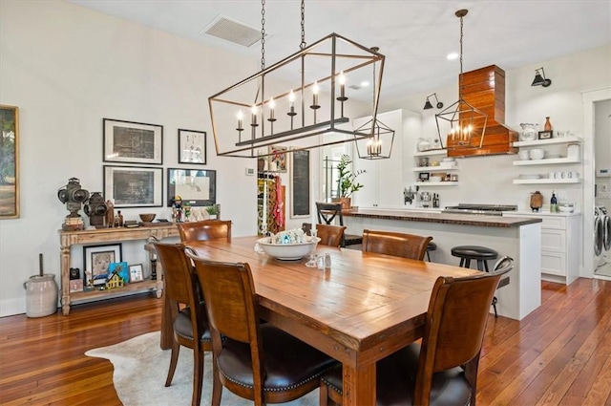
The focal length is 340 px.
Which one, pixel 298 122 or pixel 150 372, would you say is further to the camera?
pixel 298 122

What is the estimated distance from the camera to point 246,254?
243cm

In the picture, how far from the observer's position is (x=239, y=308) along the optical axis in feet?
4.70

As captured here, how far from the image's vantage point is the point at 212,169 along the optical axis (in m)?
4.84

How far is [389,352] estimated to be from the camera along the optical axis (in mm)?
1159

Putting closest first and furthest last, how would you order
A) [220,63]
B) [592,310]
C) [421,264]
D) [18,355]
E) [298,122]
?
[421,264] < [18,355] < [592,310] < [220,63] < [298,122]

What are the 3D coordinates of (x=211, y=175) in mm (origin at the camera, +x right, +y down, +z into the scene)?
(-1342, -395, 4828)

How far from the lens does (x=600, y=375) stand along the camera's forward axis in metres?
2.27

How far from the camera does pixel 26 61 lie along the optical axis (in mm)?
3453

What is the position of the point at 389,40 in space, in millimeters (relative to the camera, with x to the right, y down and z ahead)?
(1107, -2151, 4484)

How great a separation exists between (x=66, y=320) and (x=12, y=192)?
4.55ft

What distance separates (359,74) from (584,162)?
11.8 ft

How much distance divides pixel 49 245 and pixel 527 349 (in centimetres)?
461

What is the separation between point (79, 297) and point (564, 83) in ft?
22.8

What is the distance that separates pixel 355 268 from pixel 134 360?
181 centimetres

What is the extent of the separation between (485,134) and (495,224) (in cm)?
283

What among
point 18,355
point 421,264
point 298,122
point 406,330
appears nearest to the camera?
point 406,330

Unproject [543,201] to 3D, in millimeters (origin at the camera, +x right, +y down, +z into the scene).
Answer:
(3624, -29, 5148)

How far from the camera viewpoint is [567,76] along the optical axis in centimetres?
501

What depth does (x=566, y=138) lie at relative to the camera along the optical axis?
4.81m

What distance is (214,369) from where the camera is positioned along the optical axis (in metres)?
1.71

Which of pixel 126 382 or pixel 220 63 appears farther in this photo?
pixel 220 63
